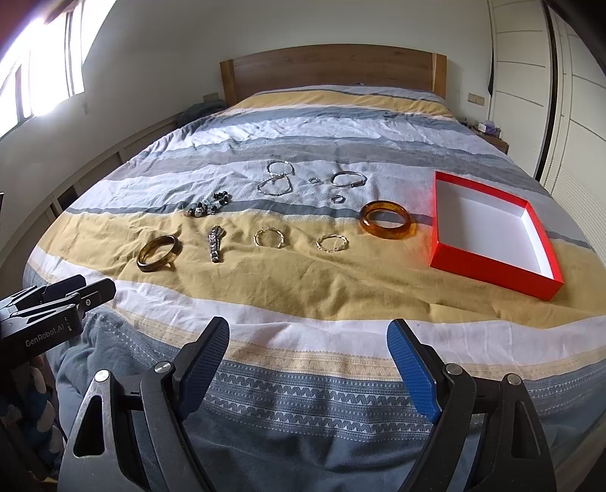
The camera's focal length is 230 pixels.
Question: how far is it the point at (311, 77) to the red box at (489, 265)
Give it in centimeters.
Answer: They're about 188.4 cm apart.

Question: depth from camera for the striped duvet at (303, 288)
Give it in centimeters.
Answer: I'd say 24.0 cm.

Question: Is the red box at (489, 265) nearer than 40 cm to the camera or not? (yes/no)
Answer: Yes.

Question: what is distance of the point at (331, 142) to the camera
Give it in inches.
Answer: It's 23.7 in away.

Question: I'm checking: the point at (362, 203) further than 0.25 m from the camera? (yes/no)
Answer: Yes.

